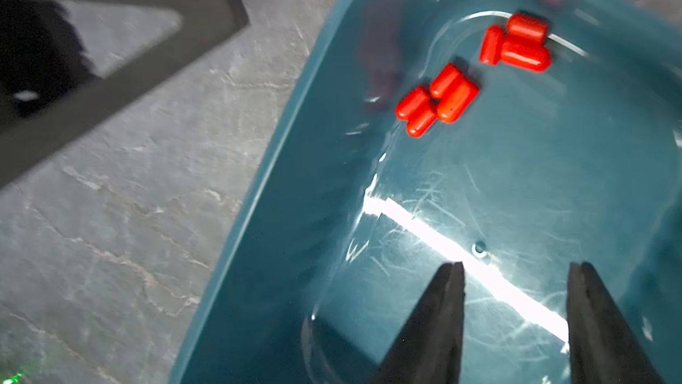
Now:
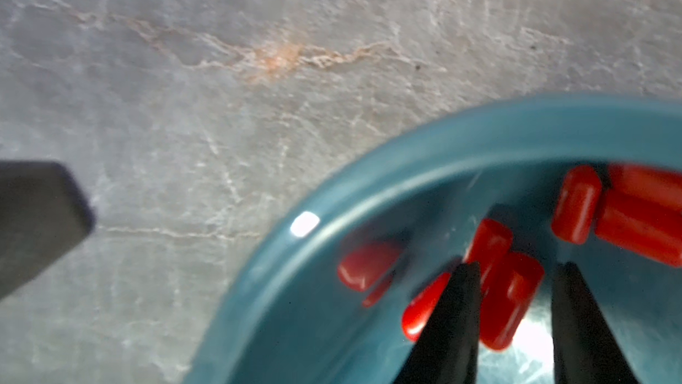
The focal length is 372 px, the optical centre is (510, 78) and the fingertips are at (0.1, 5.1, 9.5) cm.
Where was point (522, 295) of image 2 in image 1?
[467, 101]
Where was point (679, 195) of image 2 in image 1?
[541, 32]
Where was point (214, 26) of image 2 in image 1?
out of view
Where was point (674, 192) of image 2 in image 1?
[538, 30]
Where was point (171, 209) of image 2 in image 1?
[275, 71]
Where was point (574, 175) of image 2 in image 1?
[488, 30]
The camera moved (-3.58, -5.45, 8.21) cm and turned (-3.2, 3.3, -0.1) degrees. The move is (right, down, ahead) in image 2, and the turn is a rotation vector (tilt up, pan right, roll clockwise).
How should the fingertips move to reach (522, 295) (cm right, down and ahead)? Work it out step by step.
Same point in image 1: (467, 101)
Lens distortion: small
With the camera's turn undone = (467, 101) rotated by (3.2, -3.3, 0.1) degrees = (445, 80)
Disparity in y = 80 - 295 = -215 px
Pixels from centre = 80 - 78 = 2 px
Depth = (focal length · move down - pixels from centre · move ahead) / disparity = (372 · (-5.45) - 2 · 8.21) / (-215) = (-2027.4 - 16.42) / (-215) = -2043.82 / (-215) = 9.5 cm
Right of the camera ≈ 0.3 cm
Down from the camera ≈ 5.2 cm
Offset = (right, down, depth) - fingertips = (0.3, 5.2, 9.5) - (0.1, 5.1, 9.5) = (0.2, 0.1, 0.0) cm
Would closing now pinch that exact spot? yes
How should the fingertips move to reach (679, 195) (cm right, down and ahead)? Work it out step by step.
Same point in image 1: (541, 32)
Lens distortion: small
With the camera's turn undone = (541, 32) rotated by (3.2, -3.3, 0.1) degrees = (520, 11)
Disparity in y = 11 - 195 = -184 px
Pixels from centre = 11 - 78 = -67 px
Depth = (focal length · move down - pixels from centre · move ahead) / disparity = (372 · (-5.45) - (-67) · 8.21) / (-184) = (-2027.4 - (-550.07)) / (-184) = -1477.33 / (-184) = 8.0 cm
Right of the camera = (x - centre x) · depth / focal length = (679 - 510) · 8.0 / 372 = 3.6 cm
Down from the camera = (y - centre y) · depth / focal length = (195 - 78) · 8.0 / 372 = 2.5 cm
Offset = (right, down, depth) - fingertips = (3.6, 2.5, 8.0) - (0.1, 5.1, 9.5) = (3.5, -2.6, -1.5) cm
Would closing now pinch that exact spot? no
